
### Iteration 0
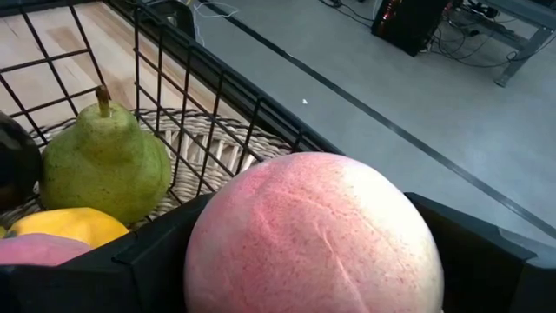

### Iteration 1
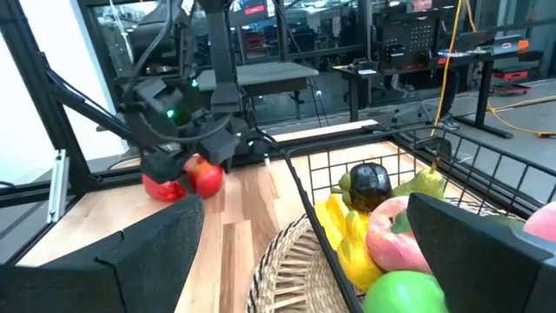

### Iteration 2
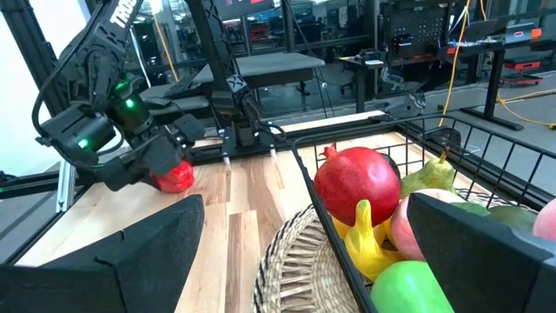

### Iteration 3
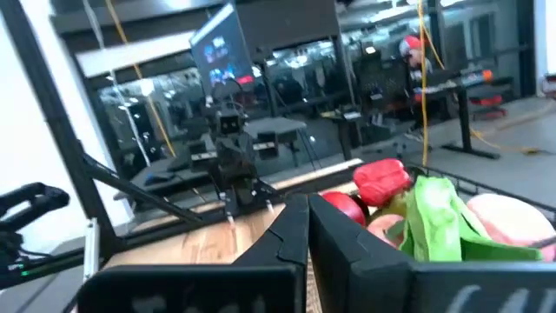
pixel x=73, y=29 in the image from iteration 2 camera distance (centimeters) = 285.8
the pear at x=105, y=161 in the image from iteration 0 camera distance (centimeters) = 15.8
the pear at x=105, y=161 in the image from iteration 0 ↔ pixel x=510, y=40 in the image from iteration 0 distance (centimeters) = 274.5
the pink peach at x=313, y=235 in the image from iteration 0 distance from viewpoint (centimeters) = 6.5
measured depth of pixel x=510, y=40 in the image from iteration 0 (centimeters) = 206.3
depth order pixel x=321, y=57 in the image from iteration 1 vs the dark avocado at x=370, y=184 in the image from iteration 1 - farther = pixel x=321, y=57 in the image from iteration 1
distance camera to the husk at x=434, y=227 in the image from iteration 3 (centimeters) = 17.0
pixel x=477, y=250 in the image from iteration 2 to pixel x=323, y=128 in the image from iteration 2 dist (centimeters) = 65.5
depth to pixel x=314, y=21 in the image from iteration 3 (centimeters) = 347.5
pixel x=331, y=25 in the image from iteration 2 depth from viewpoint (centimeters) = 334.4
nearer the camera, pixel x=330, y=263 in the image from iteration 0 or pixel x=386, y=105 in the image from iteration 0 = pixel x=330, y=263 in the image from iteration 0
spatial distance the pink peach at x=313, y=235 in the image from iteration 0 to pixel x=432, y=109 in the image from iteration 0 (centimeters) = 198.3
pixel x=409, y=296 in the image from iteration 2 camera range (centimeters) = 18.4
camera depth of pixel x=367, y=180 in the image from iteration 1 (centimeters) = 33.3
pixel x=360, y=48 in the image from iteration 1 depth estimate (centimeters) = 347.6
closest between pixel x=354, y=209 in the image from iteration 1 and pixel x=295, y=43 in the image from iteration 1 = pixel x=354, y=209 in the image from iteration 1
